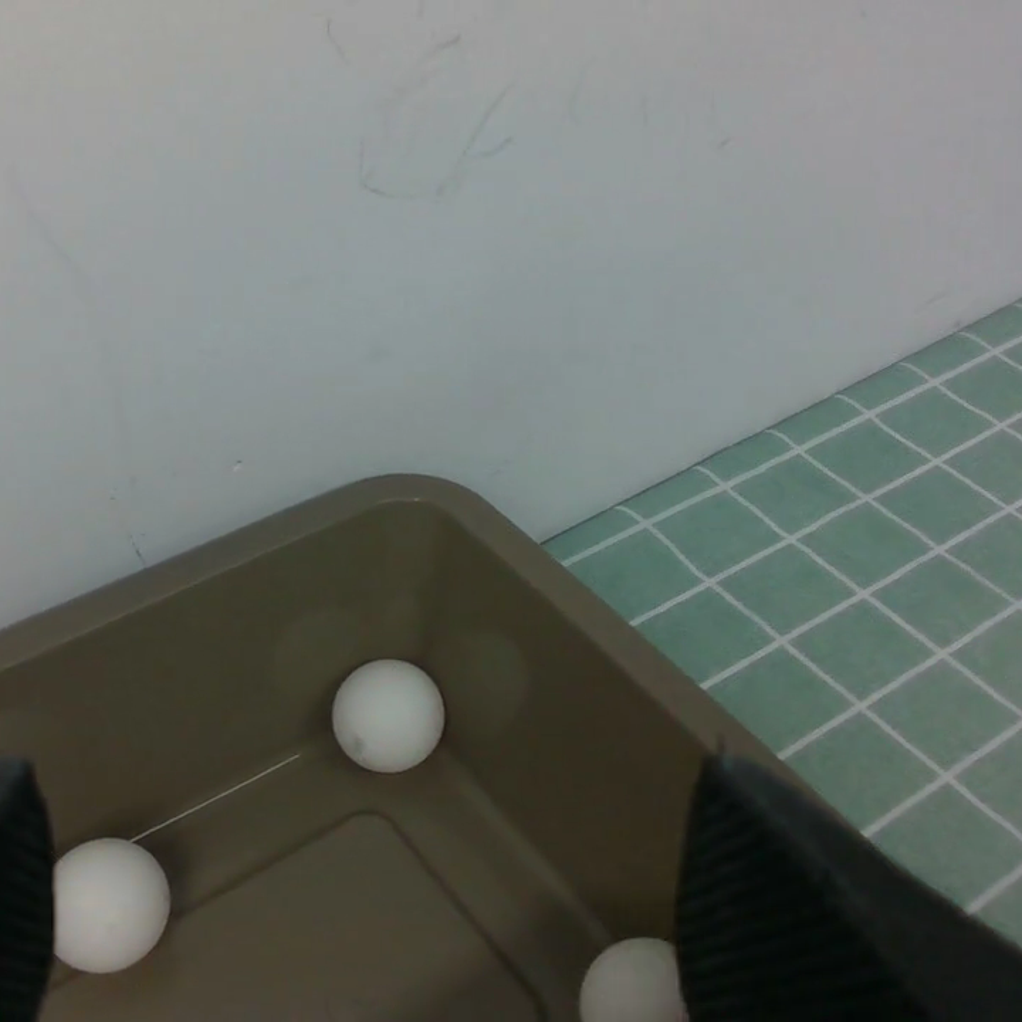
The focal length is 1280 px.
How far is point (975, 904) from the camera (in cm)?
44.2
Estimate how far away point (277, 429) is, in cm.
41.6
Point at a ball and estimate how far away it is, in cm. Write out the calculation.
Pixel: (388, 697)
Edge pixels: (388, 660), (388, 772)
Apparent size = 772 - 660 = 112 px
Actual size ≈ 4.0 cm
Distance from the camera = focal length × actual size / apparent size = 1280 × 4.0 / 112 = 45.7 cm
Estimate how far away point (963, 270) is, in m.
0.645
